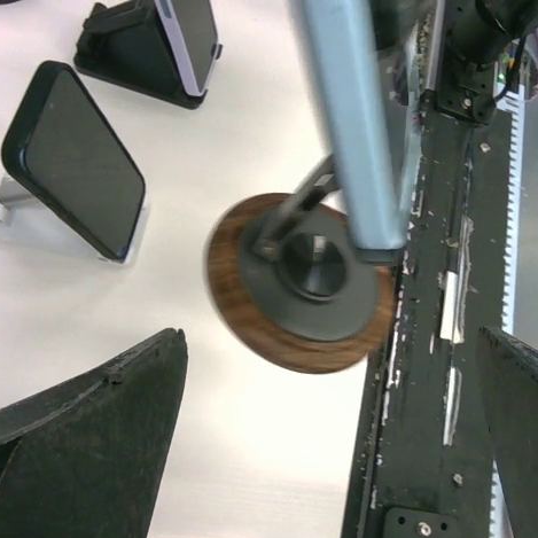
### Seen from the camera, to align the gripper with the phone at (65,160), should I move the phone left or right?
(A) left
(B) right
B

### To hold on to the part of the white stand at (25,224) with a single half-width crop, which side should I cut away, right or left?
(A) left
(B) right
B

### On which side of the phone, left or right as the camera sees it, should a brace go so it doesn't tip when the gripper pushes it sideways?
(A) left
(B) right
A

